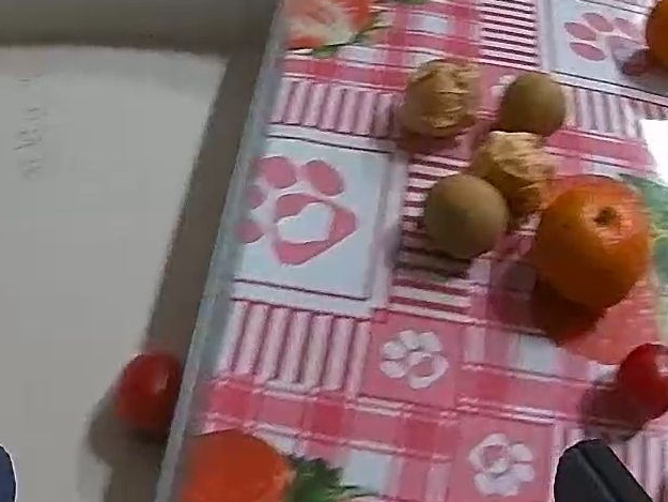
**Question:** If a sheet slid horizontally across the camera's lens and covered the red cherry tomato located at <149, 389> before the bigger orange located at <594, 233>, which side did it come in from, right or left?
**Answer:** left

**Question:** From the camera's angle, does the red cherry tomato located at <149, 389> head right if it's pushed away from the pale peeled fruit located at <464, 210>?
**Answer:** no

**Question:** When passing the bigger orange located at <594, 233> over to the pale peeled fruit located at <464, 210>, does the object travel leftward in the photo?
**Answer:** yes

